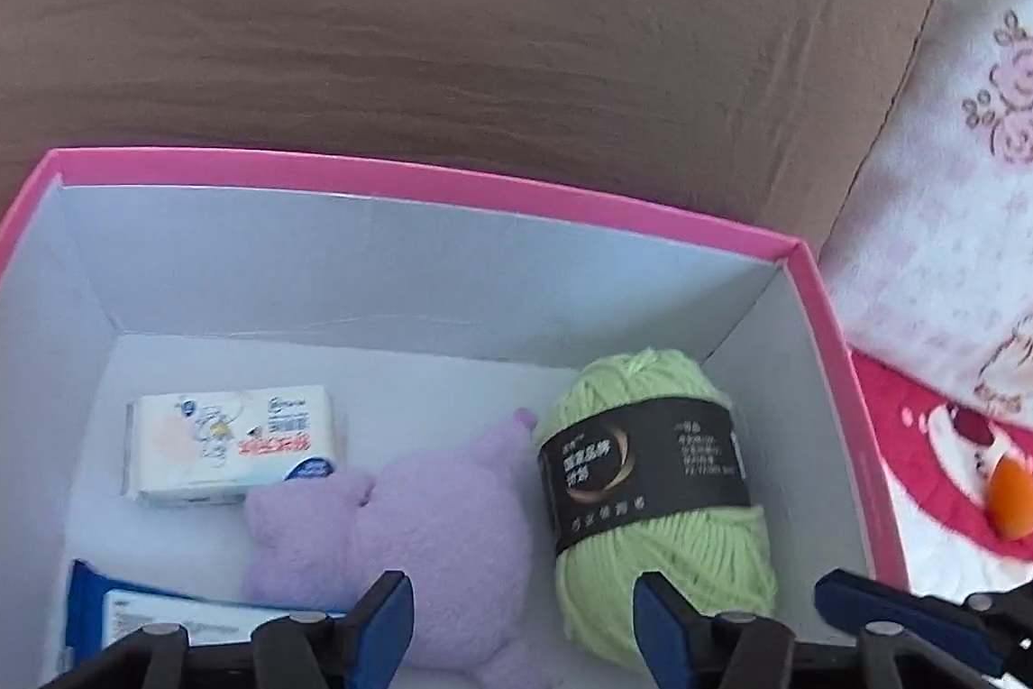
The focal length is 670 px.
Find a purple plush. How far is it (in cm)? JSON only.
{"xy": [440, 518], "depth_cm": 22.2}
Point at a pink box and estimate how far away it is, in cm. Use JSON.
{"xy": [445, 302], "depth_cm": 26.5}
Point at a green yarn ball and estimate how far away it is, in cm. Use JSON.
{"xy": [710, 555], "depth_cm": 20.4}
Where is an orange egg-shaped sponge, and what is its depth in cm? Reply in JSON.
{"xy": [1016, 497], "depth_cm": 33.4}
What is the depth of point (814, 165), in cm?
24.6
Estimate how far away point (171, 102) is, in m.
0.185
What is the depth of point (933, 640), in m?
0.144
